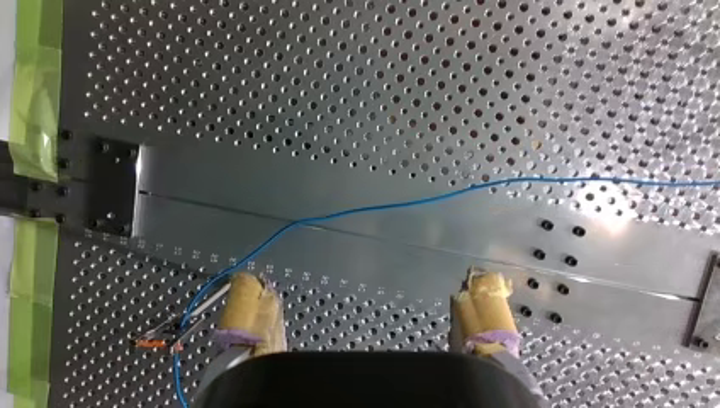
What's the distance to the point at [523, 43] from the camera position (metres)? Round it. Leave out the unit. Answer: 0.48
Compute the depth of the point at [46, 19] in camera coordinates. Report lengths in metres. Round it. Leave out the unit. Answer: 0.52
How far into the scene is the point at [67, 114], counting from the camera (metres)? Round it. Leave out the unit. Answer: 0.53
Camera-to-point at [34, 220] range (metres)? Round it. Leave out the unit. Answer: 0.55
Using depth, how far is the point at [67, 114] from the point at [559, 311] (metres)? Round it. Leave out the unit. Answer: 0.54
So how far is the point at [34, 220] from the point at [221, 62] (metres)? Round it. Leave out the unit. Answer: 0.27
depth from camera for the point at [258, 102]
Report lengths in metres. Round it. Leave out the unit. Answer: 0.51
